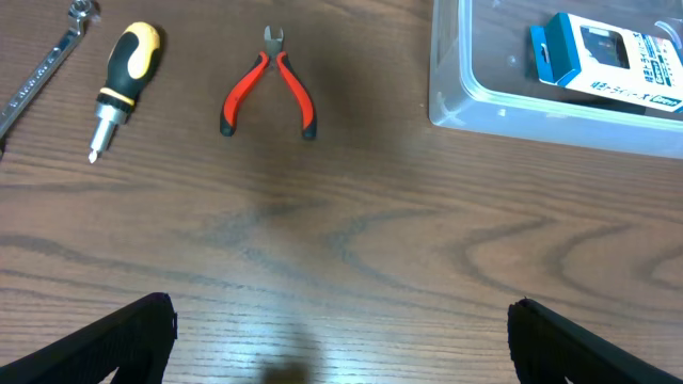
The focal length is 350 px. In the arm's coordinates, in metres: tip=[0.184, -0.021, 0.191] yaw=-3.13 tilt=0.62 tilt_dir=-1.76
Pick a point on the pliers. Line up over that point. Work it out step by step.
Pliers: at (273, 53)
Spot straight below the gripper: (309, 267)
Offset right in the picture ≈ -0.038 m
Offset up in the picture ≈ 0.189 m
Picture right, in the arm's axes = (cos(yaw), sin(yaw)) = (cos(-3.13), sin(-3.13)) = (-1.000, -0.012)
Picture up, in the arm's axes = (-sin(yaw), cos(yaw)) = (0.012, -1.000)
Move = offset right · picture right + offset up · picture up = -0.038 · (-1.000, -0.012) + 0.189 · (0.012, -1.000) = (0.040, -0.189) m
New position = tip + move = (0.184, -0.021) + (0.040, -0.189) = (0.224, -0.210) m
Distance to move = √(0.040² + (-0.189)²) = 0.193 m
Lined up to begin with (within 0.02 m)? 0.193 ≥ 0.02, so no
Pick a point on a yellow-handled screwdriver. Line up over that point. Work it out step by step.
Yellow-handled screwdriver: at (136, 53)
Spot straight below the gripper: (309, 267)
Offset right in the picture ≈ -0.142 m
Offset up in the picture ≈ 0.167 m
Picture right, in the arm's axes = (cos(yaw), sin(yaw)) = (cos(-3.13), sin(-3.13)) = (-1.000, -0.012)
Picture up, in the arm's axes = (-sin(yaw), cos(yaw)) = (0.012, -1.000)
Move = offset right · picture right + offset up · picture up = -0.142 · (-1.000, -0.012) + 0.167 · (0.012, -1.000) = (0.144, -0.165) m
New position = tip + move = (0.184, -0.021) + (0.144, -0.165) = (0.328, -0.186) m
Distance to move = √(0.144² + (-0.165)²) = 0.219 m
Lined up to begin with (within 0.02 m)? 0.219 ≥ 0.02, so no
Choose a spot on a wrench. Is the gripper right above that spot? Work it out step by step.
Wrench: at (13, 108)
Spot straight below the gripper: (309, 267)
Offset right in the picture ≈ -0.238 m
Offset up in the picture ≈ 0.123 m
Picture right, in the arm's axes = (cos(yaw), sin(yaw)) = (cos(-3.13), sin(-3.13)) = (-1.000, -0.012)
Picture up, in the arm's axes = (-sin(yaw), cos(yaw)) = (0.012, -1.000)
Move = offset right · picture right + offset up · picture up = -0.238 · (-1.000, -0.012) + 0.123 · (0.012, -1.000) = (0.239, -0.120) m
New position = tip + move = (0.184, -0.021) + (0.239, -0.120) = (0.423, -0.141) m
Distance to move = √(0.239² + (-0.120)²) = 0.267 m
Lined up (within 0.02 m)? 0.267 ≥ 0.02, so no
